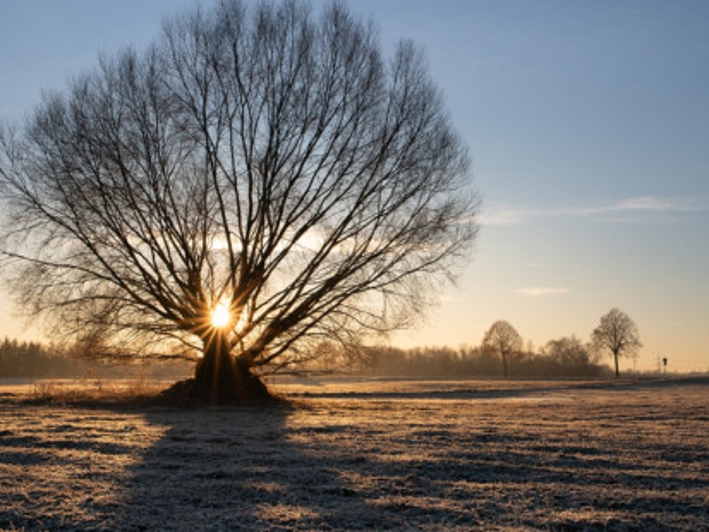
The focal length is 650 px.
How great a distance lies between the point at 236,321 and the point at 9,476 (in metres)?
12.9

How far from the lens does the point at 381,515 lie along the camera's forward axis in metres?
4.77

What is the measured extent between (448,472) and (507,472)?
620 millimetres

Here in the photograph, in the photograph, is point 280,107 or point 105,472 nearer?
point 105,472

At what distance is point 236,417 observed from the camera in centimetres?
1462

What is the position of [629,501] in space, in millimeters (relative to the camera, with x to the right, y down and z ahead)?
(2222, 1910, 5219)

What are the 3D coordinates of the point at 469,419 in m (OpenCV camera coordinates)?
(2.48, 3.31, 13.97)

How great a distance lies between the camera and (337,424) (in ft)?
41.6

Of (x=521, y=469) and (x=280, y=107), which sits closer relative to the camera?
(x=521, y=469)

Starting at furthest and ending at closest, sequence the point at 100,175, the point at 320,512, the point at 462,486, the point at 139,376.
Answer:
the point at 139,376 → the point at 100,175 → the point at 462,486 → the point at 320,512

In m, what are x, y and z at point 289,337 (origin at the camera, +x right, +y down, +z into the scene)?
(-1.94, 2.12, 19.37)

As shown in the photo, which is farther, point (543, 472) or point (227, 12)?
point (227, 12)

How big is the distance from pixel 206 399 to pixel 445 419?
26.0ft

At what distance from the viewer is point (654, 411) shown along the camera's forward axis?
55.4 ft

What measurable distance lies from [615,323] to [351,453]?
74618 mm

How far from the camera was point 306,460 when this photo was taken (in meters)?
7.57

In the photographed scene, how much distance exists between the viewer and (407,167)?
63.7ft

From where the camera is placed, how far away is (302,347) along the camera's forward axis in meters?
19.4

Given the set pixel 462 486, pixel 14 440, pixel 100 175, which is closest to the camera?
pixel 462 486

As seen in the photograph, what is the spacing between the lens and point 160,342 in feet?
63.0

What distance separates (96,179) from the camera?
59.9 feet

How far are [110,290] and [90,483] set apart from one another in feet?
43.6

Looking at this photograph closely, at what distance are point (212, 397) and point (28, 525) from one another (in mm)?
14779
